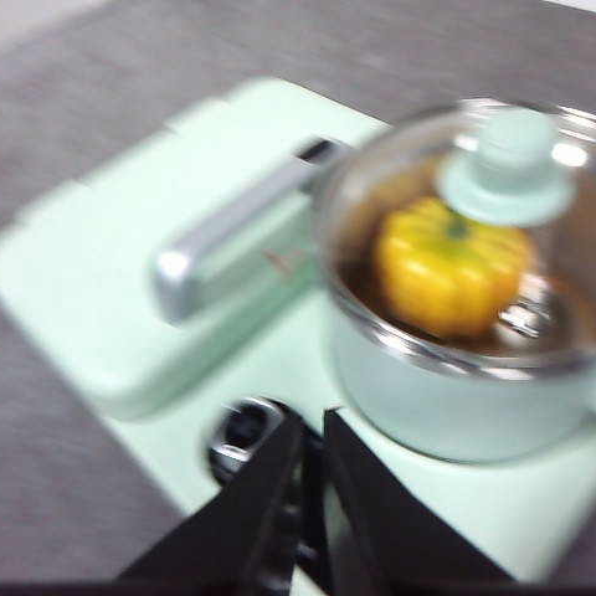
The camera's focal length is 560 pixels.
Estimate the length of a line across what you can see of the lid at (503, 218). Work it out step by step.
Real span ~ 10.3 cm
Opposite edges: (486, 372), (517, 103)
Span in the image = sqrt((517 - 486)**2 + (372 - 103)**2) = 271 px
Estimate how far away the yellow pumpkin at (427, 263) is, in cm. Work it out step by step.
Real span ~ 7.6 cm
Opposite edges: (377, 245), (516, 297)
Span in the image = sqrt((516 - 377)**2 + (297 - 245)**2) = 148 px
Depth = focal length * real span / span in the image = 560 * 7.6 / 148 = 28.8 cm
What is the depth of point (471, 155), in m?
0.22
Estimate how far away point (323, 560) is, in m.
0.24
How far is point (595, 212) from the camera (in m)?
0.27
